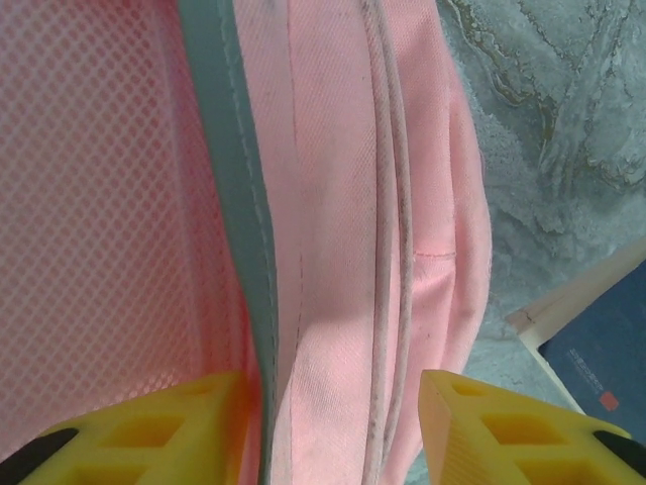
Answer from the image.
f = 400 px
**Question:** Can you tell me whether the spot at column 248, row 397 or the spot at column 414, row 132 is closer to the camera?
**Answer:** The spot at column 248, row 397.

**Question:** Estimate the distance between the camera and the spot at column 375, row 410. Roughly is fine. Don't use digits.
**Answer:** Thirteen centimetres.

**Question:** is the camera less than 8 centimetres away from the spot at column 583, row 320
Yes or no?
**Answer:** No.

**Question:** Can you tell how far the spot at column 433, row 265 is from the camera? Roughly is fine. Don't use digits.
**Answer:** Fifteen centimetres.

